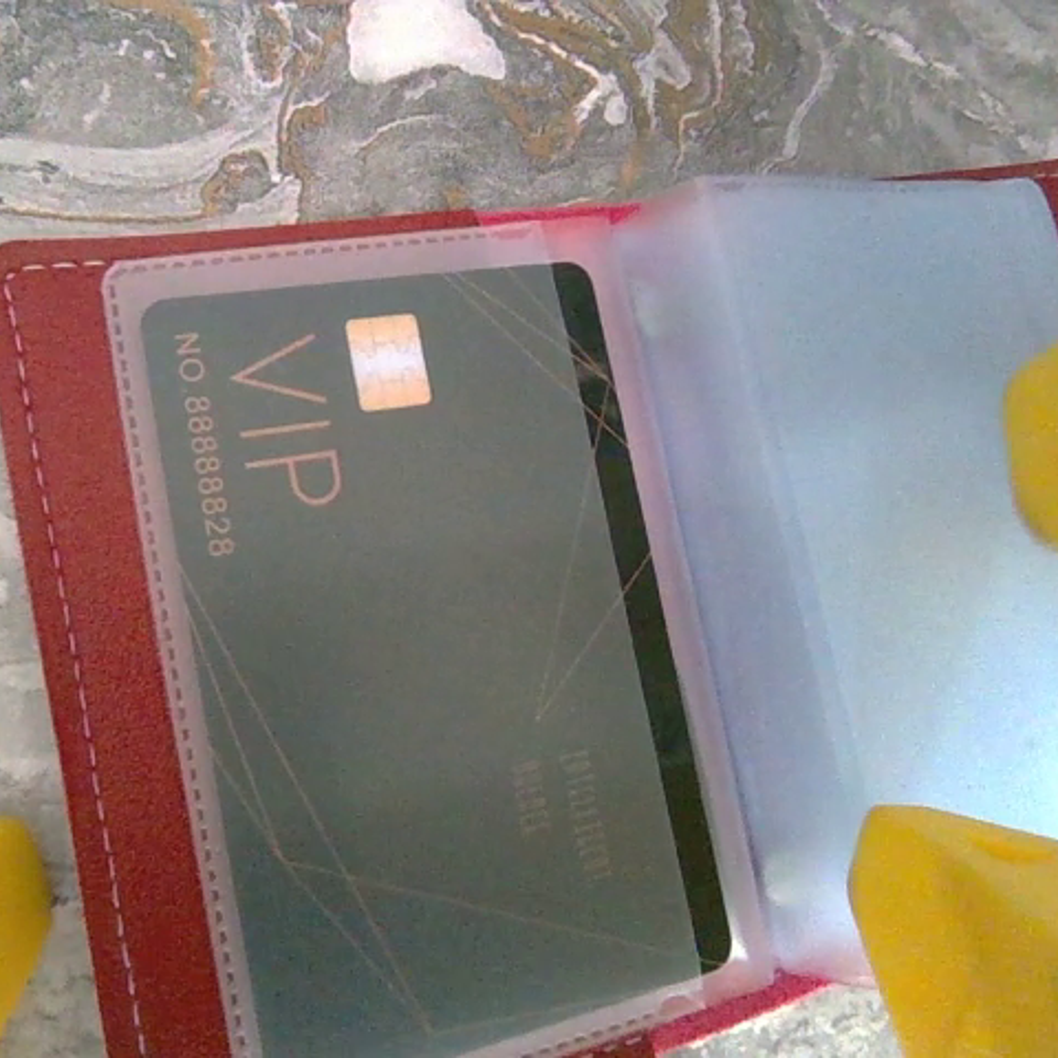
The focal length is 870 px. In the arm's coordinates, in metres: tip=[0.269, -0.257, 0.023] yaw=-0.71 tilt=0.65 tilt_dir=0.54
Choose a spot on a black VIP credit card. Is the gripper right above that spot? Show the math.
Black VIP credit card: at (468, 843)
Spot straight below the gripper: (433, 854)
Gap right in the image ≈ 0.004 m
Gap up in the image ≈ 0.001 m
Image right, in the arm's axes = (cos(yaw), sin(yaw)) = (cos(-0.71), sin(-0.71)) = (0.758, -0.652)
Image up, in the arm's axes = (-sin(yaw), cos(yaw)) = (0.652, 0.758)
Move = gap right · image right + gap up · image up = 0.004 · (0.758, -0.652) + 0.001 · (0.652, 0.758) = (0.004, -0.002) m
Goal = tip + move = (0.269, -0.257) + (0.004, -0.002) = (0.273, -0.259) m
Length of the move = √(0.004² + (-0.002)²) = 0.004 m
Lined up (within 0.02 m)? 0.004 < 0.02, so yes
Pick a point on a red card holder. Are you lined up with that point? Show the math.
Red card holder: at (159, 968)
Spot straight below the gripper: (433, 854)
Gap right in the image ≈ -0.028 m
Gap up in the image ≈ -0.011 m
Image right, in the arm's axes = (cos(yaw), sin(yaw)) = (cos(-0.71), sin(-0.71)) = (0.758, -0.652)
Image up, in the arm's axes = (-sin(yaw), cos(yaw)) = (0.652, 0.758)
Move = gap right · image right + gap up · image up = -0.028 · (0.758, -0.652) + (-0.011) · (0.652, 0.758) = (-0.028, 0.010) m
Goal = tip + move = (0.269, -0.257) + (-0.028, 0.010) = (0.241, -0.247) m
Length of the move = √((-0.028)² + 0.010²) = 0.030 m
Lined up (within 0.02 m)? 0.030 ≥ 0.02, so no
